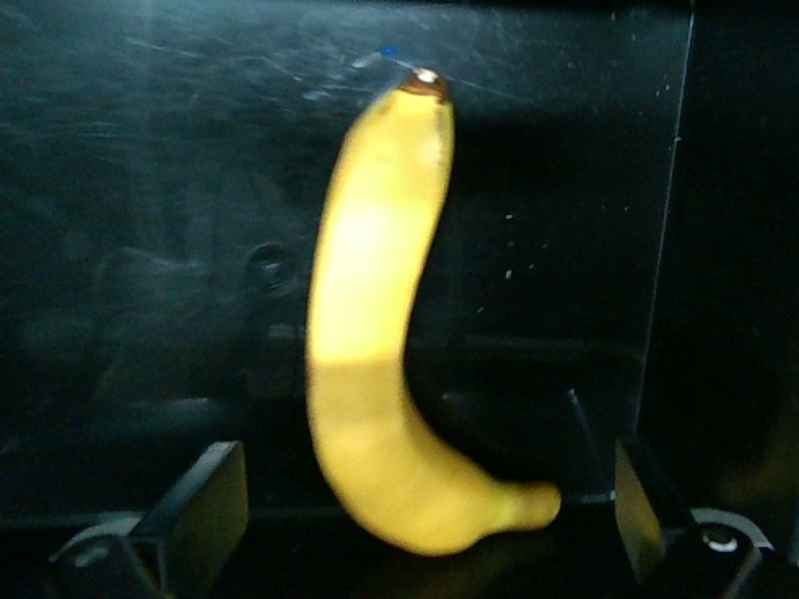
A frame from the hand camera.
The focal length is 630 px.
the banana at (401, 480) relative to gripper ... 16 mm to the left, 39 mm down and 59 mm forward
